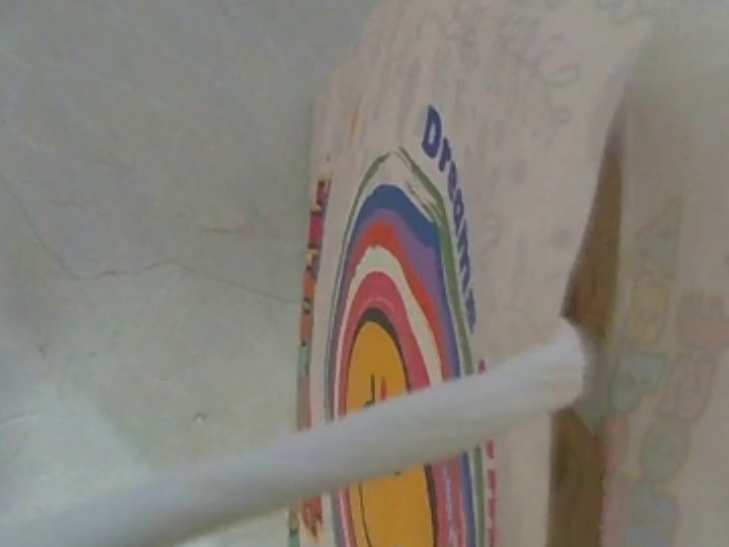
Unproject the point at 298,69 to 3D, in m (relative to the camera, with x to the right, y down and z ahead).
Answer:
(-0.025, -0.079, 0.319)

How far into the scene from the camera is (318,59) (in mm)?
320

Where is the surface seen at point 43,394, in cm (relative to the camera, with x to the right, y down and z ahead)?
(-11.6, 4.4, 30.4)

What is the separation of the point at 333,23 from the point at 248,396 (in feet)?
0.493

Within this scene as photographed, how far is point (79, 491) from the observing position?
1.006 feet

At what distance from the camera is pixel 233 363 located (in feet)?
1.038

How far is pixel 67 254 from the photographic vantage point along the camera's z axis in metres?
0.305

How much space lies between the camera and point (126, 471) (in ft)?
1.014

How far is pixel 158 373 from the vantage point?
1.022 feet

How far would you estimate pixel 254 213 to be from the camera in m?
0.317

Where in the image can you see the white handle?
[235, 493]

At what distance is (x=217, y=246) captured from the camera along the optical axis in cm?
31.5

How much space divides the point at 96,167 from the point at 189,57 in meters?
0.053

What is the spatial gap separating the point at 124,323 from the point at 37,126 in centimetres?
7.7
